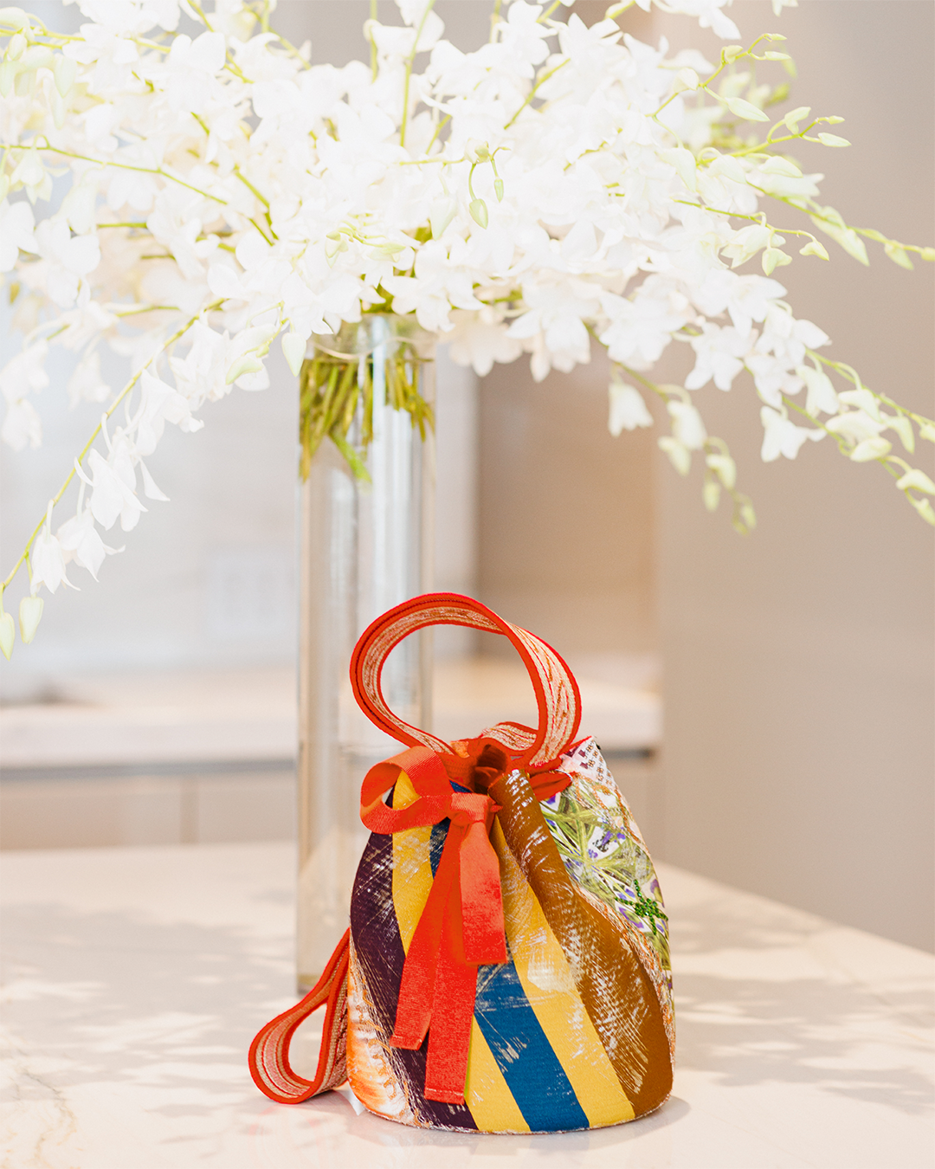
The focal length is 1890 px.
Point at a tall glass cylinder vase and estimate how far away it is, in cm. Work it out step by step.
Pixel: (354, 590)
Endpoints: (307, 987), (383, 313)
Apparent span = √((383 − 307)² + (987 − 313)²) = 678 px
Real span ≈ 49.9 cm
Depth = focal length × real span / apparent span = 1890 × 49.9 / 678 = 139.1 cm
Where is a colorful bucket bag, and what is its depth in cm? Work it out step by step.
Pixel: (488, 925)
Endpoints: (484, 607), (493, 1131)
Apparent span = √((493 − 484)² + (1131 − 607)²) = 524 px
Real span ≈ 31.4 cm
Depth = focal length × real span / apparent span = 1890 × 31.4 / 524 = 113.3 cm
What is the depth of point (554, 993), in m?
1.109
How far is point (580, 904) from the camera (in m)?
1.123
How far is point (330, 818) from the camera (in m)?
1.384
